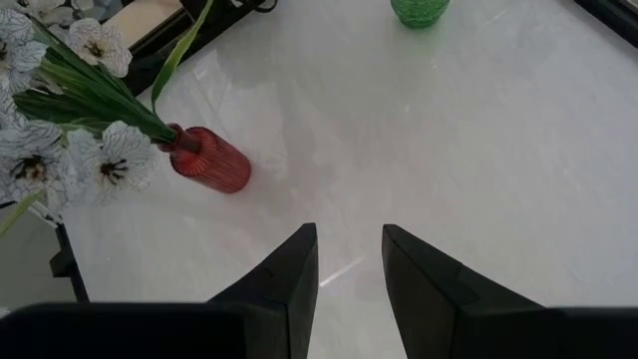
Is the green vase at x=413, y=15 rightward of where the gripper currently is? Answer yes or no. yes
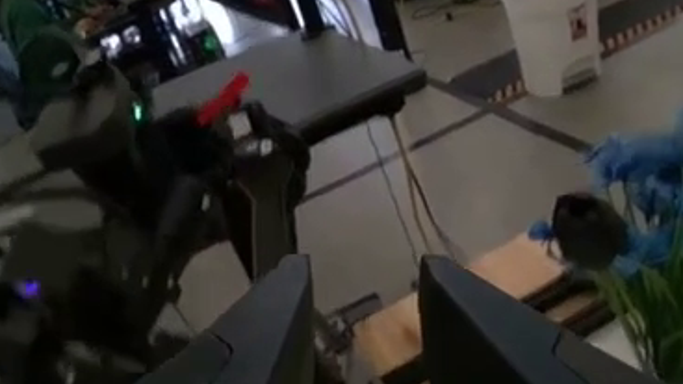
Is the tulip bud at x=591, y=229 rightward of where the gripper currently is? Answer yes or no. yes
